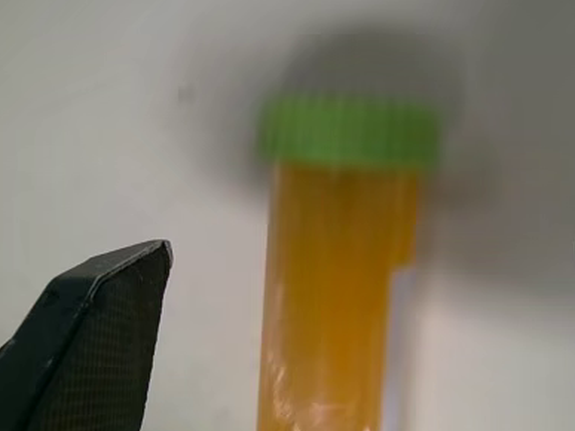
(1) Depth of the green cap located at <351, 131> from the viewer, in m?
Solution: Estimated at 0.105 meters.
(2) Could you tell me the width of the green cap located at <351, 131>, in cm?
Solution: Just about 1.3 centimeters.
